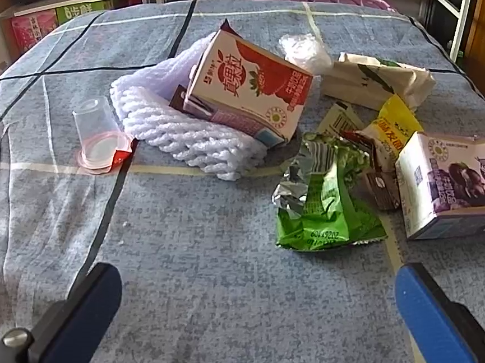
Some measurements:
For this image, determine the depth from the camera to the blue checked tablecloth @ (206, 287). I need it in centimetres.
16.1 cm.

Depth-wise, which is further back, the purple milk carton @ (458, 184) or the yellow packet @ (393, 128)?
The yellow packet.

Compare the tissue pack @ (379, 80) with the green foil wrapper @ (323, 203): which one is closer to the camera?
The green foil wrapper.

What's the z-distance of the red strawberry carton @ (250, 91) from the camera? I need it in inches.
8.4 in.

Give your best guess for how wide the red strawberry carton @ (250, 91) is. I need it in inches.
2.9 in.

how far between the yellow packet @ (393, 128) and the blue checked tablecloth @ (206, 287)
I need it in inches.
6.0 in.

